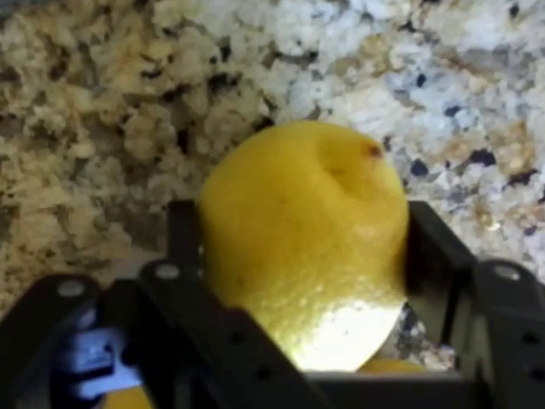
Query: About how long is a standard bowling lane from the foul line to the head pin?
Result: It is 60 feet, or about 18.3 metres, long.
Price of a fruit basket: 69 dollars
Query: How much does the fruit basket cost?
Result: The fruit basket costs 69 dollars.
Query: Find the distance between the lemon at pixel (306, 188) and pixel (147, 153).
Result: Approximately 6.9 cm.
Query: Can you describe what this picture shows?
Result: A black gripper is around a shiny yellow lemon above a speckled stone surface, with bits of something else yellow visible below it.
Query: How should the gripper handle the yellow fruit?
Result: Hold it firmly enough that it doesn't slip, but gently enough not to bruise or squash it.
